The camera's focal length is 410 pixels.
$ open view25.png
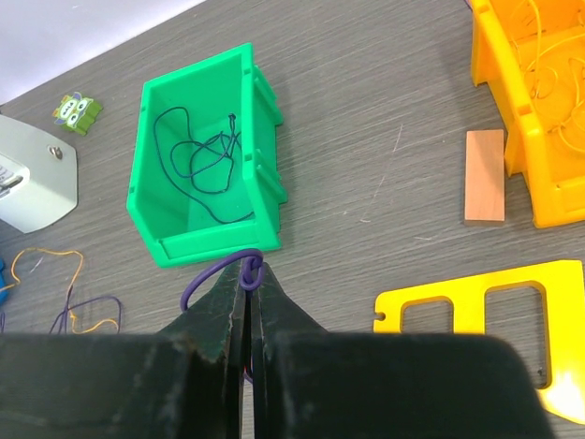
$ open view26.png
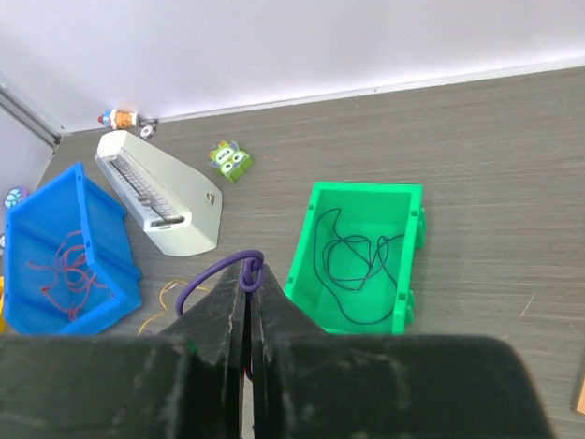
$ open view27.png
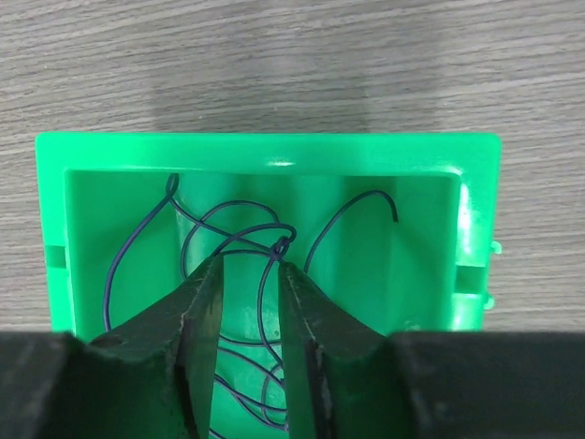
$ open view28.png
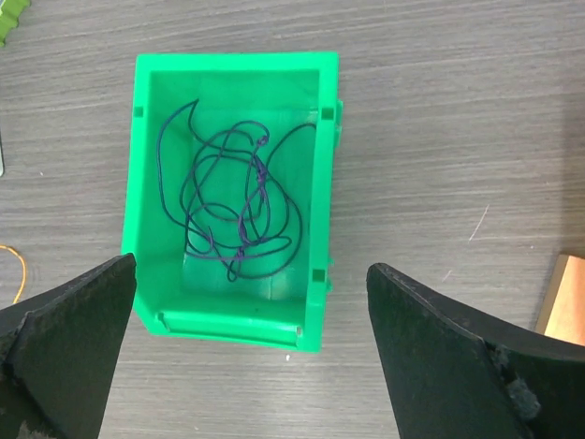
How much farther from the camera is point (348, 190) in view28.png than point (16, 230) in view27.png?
10.6 cm
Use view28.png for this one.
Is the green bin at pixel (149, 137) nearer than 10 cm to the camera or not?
no
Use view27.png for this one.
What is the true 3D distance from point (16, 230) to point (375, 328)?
18.5 cm
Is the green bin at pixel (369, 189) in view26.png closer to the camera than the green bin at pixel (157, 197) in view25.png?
no
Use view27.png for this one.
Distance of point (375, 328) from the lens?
18.6 cm
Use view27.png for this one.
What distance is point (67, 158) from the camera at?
10.5 cm
